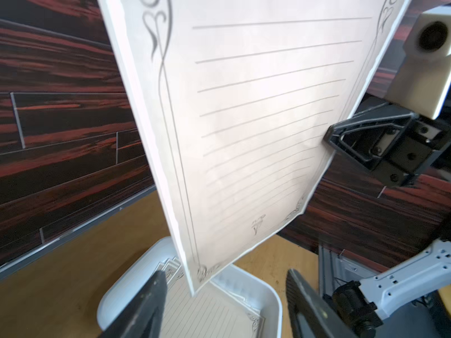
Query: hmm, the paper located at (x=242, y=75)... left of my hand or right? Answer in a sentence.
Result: Relative to the end effector, the paper located at (x=242, y=75) falls on the right.
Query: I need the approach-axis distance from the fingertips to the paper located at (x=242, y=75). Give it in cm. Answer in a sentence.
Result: The gripper's remaining advance to be level with the paper located at (x=242, y=75) is 5.1 cm.
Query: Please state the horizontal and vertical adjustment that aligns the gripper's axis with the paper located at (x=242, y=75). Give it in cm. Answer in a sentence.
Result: Aligning the claw with the paper located at (x=242, y=75) in gripper coordinates takes 1.1 cm right and 8.5 cm up.
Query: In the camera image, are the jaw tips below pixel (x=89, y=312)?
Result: No.
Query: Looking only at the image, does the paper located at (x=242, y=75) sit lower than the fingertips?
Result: No.
